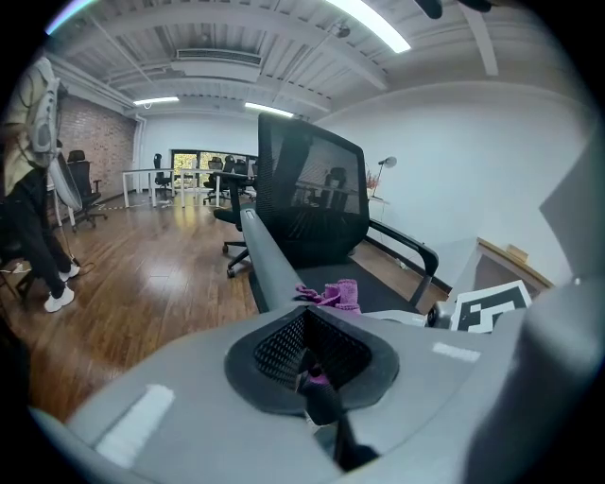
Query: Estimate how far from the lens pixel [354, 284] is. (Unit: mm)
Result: 137 mm.
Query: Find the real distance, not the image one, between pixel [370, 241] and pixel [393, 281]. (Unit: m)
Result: 1.062 m.
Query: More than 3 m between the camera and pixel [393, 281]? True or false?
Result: False.
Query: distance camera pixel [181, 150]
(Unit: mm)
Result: 3205 mm.
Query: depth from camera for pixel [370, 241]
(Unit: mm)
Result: 2318 mm.
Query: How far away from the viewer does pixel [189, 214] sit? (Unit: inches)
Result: 80.9 in.
